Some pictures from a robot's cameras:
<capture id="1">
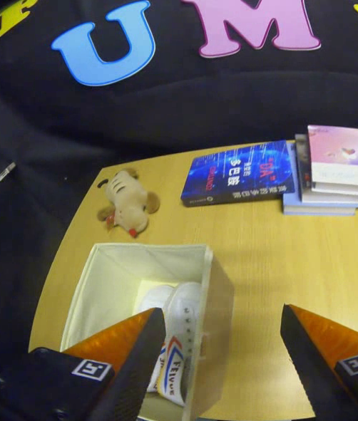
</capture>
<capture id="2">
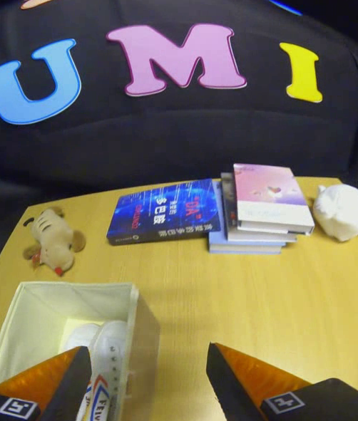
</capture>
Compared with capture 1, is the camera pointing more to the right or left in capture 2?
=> right
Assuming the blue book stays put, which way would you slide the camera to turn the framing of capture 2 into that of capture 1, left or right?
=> left
